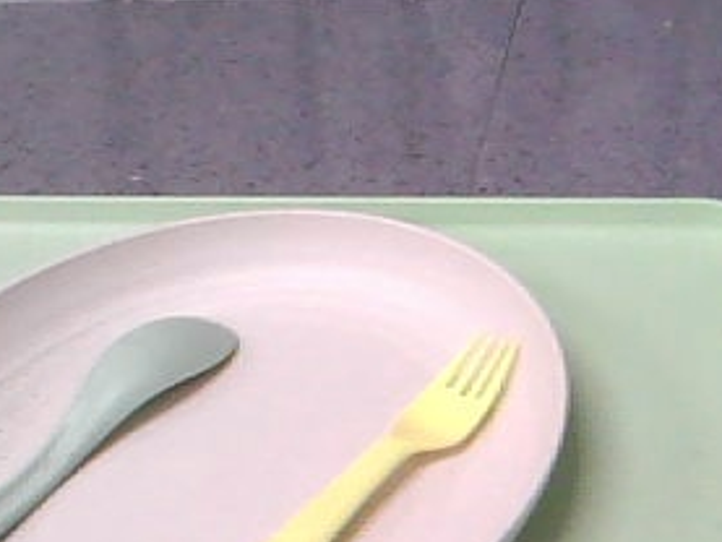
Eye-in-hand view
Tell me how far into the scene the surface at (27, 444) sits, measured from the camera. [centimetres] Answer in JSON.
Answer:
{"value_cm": 44.4}
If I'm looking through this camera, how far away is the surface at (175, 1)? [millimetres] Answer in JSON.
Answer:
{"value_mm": 775}
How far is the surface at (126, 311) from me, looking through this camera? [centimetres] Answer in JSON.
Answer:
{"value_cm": 48.4}
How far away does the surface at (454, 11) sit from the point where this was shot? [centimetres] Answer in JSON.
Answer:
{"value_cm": 71.6}
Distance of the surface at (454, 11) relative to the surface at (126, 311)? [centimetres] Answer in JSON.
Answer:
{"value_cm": 31.2}
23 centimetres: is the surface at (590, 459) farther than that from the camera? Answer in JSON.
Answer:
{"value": true}
